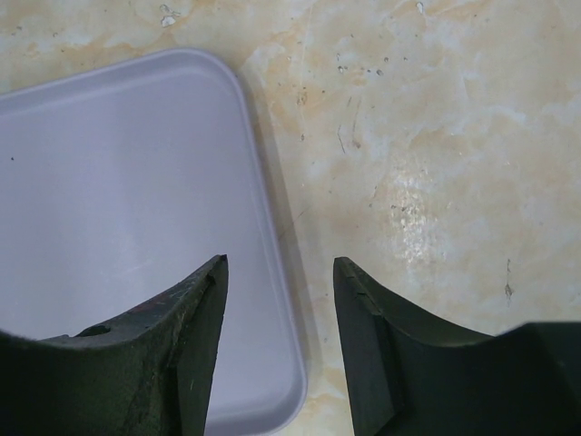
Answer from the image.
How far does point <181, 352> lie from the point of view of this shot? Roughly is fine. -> Estimated at 8 cm.
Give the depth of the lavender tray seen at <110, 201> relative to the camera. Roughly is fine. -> Somewhere near 21 cm.
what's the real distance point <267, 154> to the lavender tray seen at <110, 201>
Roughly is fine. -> 10 cm or so.
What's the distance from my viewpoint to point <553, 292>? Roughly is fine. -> Estimated at 19 cm.
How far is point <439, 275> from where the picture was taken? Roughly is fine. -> Looks like 20 cm.
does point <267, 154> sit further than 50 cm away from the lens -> nope
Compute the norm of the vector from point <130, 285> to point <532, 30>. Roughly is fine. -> That's roughly 26 cm.
